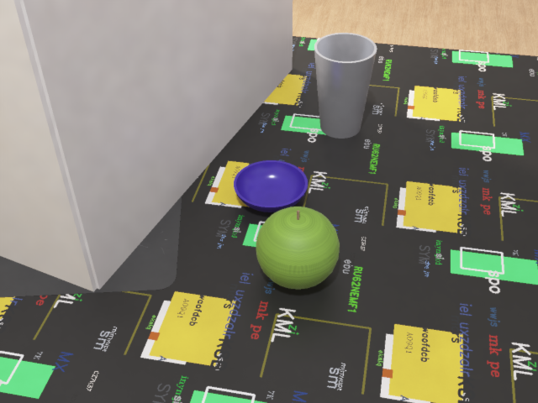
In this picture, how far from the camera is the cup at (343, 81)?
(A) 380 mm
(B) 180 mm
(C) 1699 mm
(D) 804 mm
D
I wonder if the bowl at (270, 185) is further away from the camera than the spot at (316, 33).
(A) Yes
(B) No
B
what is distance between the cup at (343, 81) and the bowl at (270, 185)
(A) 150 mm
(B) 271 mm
A
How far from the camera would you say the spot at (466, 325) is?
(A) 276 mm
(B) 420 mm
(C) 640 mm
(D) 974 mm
C
